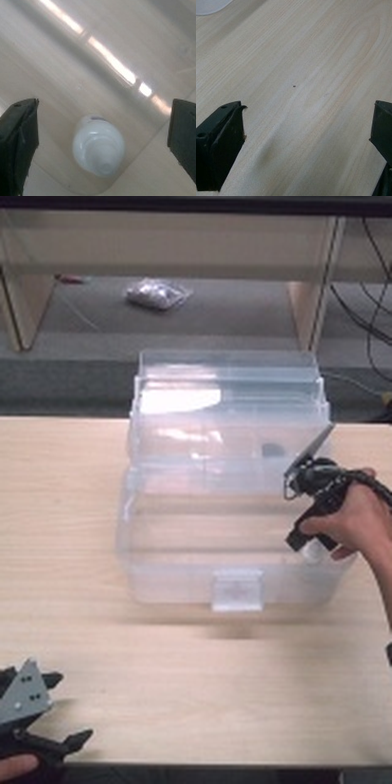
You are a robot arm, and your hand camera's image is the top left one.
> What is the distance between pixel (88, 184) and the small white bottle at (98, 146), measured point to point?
1.3 inches
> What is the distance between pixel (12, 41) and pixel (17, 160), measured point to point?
5.0 inches
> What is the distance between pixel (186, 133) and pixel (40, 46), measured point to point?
5.0 inches
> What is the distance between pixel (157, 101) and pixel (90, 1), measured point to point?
3.7 inches
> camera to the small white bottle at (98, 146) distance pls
7.3 inches
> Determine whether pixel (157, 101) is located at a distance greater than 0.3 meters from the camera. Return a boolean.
false
